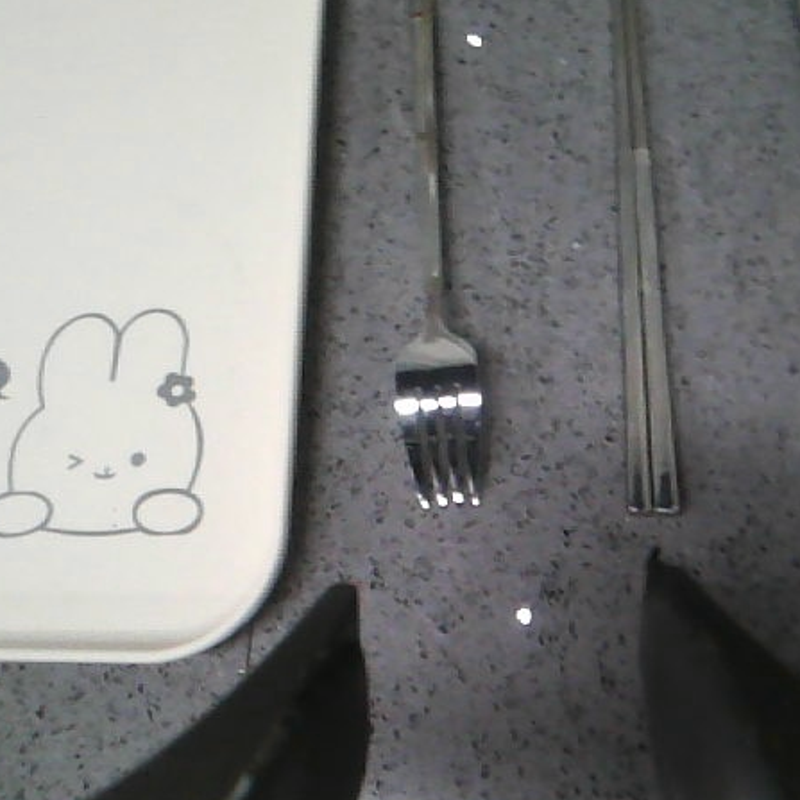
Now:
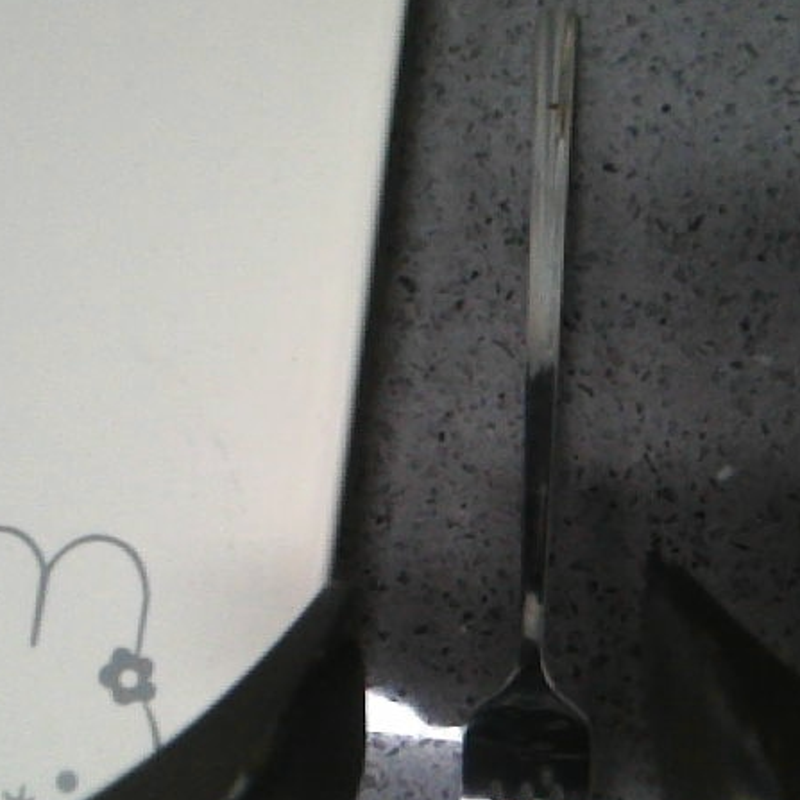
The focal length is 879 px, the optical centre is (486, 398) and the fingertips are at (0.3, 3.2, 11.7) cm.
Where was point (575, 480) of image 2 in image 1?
[459, 238]
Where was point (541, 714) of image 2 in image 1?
[445, 358]
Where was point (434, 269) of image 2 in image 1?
[358, 132]
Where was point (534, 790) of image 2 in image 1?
[441, 387]
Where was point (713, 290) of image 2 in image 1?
[533, 118]
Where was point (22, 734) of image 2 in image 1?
[105, 435]
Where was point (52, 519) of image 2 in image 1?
[122, 305]
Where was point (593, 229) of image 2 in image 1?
[455, 96]
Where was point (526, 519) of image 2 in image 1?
[430, 263]
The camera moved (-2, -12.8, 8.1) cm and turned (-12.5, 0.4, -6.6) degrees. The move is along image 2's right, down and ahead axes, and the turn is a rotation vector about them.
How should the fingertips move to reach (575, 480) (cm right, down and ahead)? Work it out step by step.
In image 1: (459, 238)
Lens distortion: small
Without the rotation = (459, 238) rotated by (12.5, -0.4, 6.6) degrees = (482, 26)
Disparity in y = 26 - 480 = -454 px
Pixels from centre = 26 - 398 = -372 px
Depth = (focal length · move down - pixels from centre · move ahead) / disparity = (879 · (-12.8) - (-372) · 8.1) / (-454) = (-11251.2 - (-3013.2)) / (-454) = -8238 / (-454) = 18.1 cm
Right of the camera = (x - centre x) · depth / focal length = (575 - 486) · 18.1 / 879 = 1.8 cm
Down from the camera = (y - centre y) · depth / focal length = (480 - 398) · 18.1 / 879 = 1.7 cm
Offset = (right, down, depth) - fingertips = (1.8, 1.7, 18.1) - (0.3, 3.2, 11.7) = (1.5, -1.5, 6.4) cm
Is that point where the fingertips would close? no
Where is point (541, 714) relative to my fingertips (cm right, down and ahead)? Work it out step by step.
In image 1: (445, 358)
Lens distortion: small
Without the rotation = (445, 358) rotated by (12.5, -0.4, 6.6) degrees = (454, 156)
Disparity in y = 156 - 714 = -558 px
Pixels from centre = 156 - 398 = -242 px
Depth = (focal length · move down - pixels from centre · move ahead) / disparity = (879 · (-12.8) - (-242) · 8.1) / (-558) = (-11251.2 - (-1960.2)) / (-558) = -9291 / (-558) = 16.7 cm
Right of the camera = (x - centre x) · depth / focal length = (541 - 486) · 16.7 / 879 = 1.0 cm
Down from the camera = (y - centre y) · depth / focal length = (714 - 398) · 16.7 / 879 = 6.0 cm
Offset = (right, down, depth) - fingertips = (1.0, 6.0, 16.7) - (0.3, 3.2, 11.7) = (0.7, 2.8, 5.0) cm
Is that point where the fingertips would close? no
